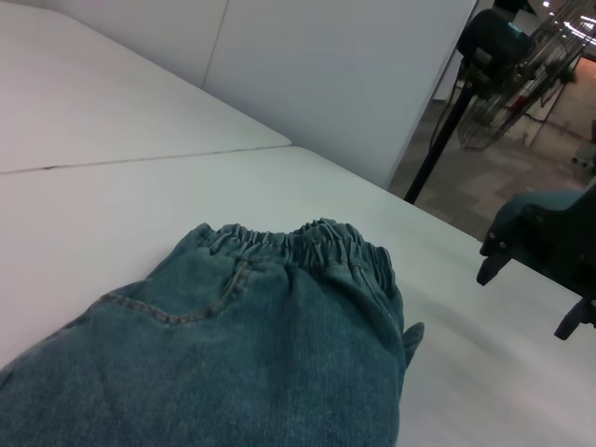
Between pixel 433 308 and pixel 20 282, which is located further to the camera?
pixel 433 308

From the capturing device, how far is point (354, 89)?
0.919m

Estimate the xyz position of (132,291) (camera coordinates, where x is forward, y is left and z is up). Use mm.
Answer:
(362, 101, -41)

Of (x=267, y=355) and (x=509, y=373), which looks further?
(x=509, y=373)

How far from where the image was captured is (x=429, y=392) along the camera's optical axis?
41.5cm

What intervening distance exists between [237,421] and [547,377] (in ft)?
1.069

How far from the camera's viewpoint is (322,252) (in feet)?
1.316

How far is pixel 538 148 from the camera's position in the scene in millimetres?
5058

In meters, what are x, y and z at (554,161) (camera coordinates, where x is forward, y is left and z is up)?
(5.018, -2.307, 0.571)

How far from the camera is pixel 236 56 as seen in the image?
3.277 feet

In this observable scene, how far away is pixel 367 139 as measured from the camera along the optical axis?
3.037ft

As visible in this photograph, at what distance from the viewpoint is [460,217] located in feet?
10.942

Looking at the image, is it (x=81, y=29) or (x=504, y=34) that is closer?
(x=81, y=29)

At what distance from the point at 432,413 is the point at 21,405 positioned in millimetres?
266

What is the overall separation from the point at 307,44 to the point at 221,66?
0.172m

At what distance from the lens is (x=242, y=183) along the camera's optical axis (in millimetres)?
663

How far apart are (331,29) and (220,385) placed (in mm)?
740
